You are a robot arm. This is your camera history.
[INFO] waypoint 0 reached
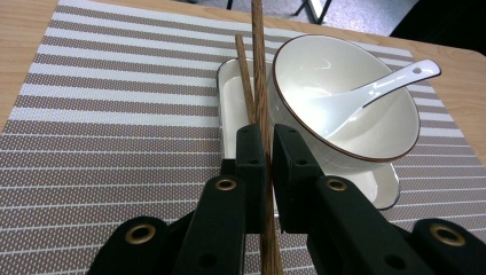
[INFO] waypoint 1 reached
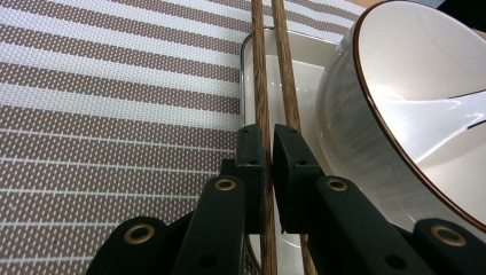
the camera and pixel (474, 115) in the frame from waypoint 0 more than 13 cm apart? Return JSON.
{"answer": true}
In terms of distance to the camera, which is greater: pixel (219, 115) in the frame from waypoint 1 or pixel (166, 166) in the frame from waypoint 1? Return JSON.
{"answer": "pixel (219, 115) in the frame from waypoint 1"}
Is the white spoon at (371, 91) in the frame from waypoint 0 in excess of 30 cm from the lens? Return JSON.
{"answer": false}
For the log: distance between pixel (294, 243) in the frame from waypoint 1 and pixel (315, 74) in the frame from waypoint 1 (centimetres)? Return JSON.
{"answer_cm": 11.6}
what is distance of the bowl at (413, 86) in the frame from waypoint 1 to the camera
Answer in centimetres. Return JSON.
{"answer_cm": 14.7}
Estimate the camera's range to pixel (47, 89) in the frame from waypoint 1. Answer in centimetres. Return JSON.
{"answer_cm": 11.8}
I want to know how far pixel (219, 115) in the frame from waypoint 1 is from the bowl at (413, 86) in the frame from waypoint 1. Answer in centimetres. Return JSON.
{"answer_cm": 11.6}
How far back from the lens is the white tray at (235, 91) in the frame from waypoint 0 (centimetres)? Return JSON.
{"answer_cm": 23.5}
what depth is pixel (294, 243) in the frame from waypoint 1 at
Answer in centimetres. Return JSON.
{"answer_cm": 10.5}
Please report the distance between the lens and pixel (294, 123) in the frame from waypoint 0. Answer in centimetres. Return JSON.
{"answer_cm": 15.5}
